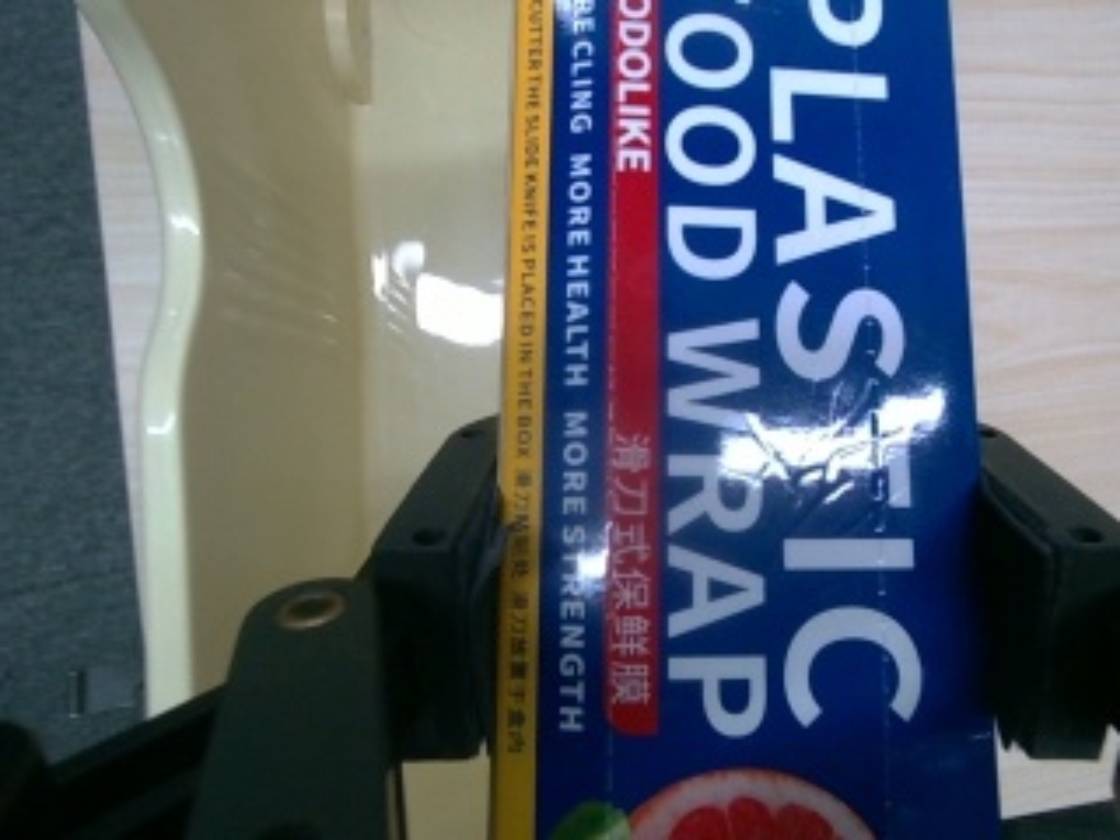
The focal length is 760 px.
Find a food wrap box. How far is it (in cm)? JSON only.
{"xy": [740, 663], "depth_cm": 8.1}
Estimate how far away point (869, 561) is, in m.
0.085
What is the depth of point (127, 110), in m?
0.321
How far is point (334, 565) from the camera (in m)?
0.287
